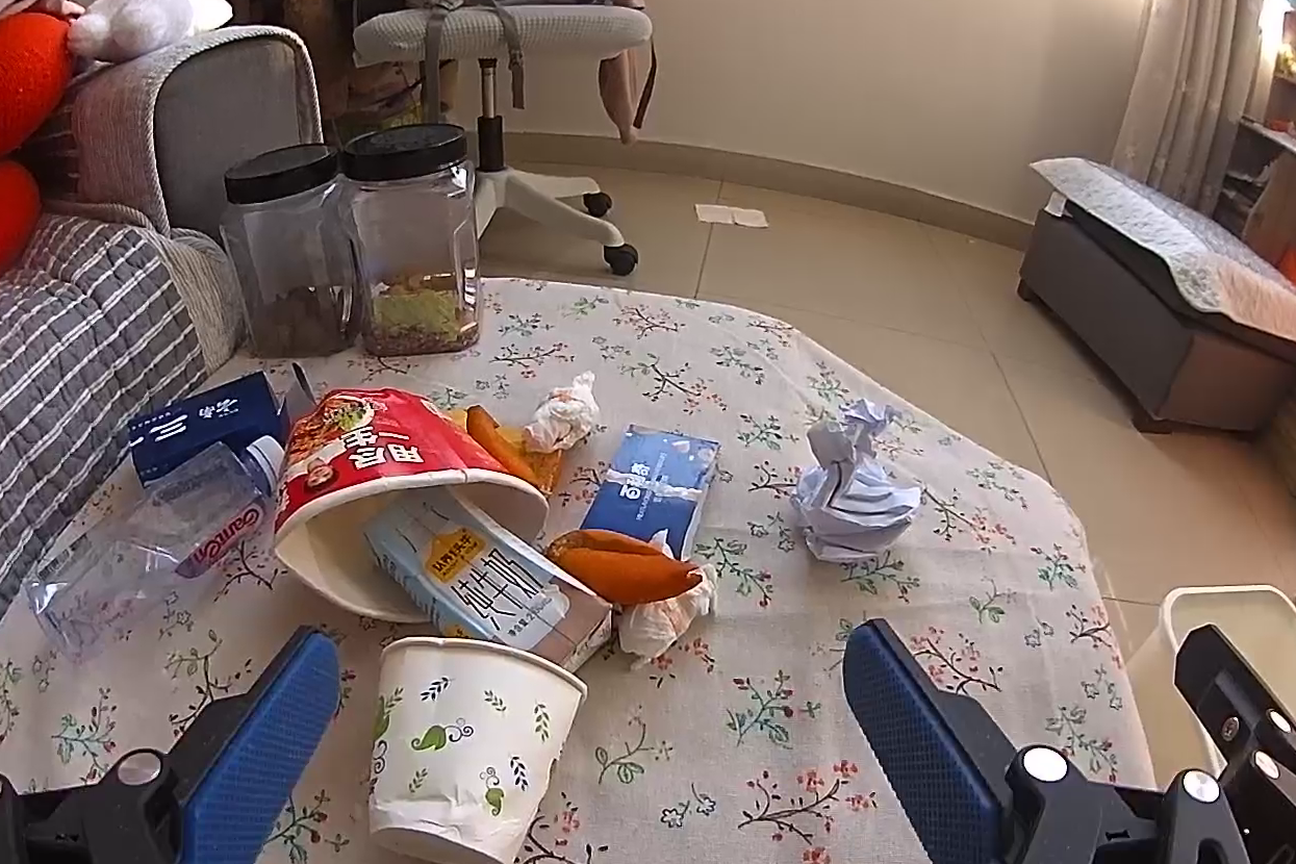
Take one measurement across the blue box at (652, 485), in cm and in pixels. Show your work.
Actual size ≈ 5.7 cm
Edge pixels: (607, 471), (704, 502)
Size in pixels = sqrt((704 - 607)^2 + (502 - 471)^2) = 102 px
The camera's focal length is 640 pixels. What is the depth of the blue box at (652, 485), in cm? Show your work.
Depth = focal length * actual size / size in pixels = 640 * 5.7 / 102 = 35.8 cm
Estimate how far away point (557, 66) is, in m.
1.601
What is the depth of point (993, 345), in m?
1.080
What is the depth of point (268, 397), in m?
0.376
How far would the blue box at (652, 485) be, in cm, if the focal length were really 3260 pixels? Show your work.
Depth = focal length * actual size / size in pixels = 3260 * 5.7 / 102 = 182.2 cm
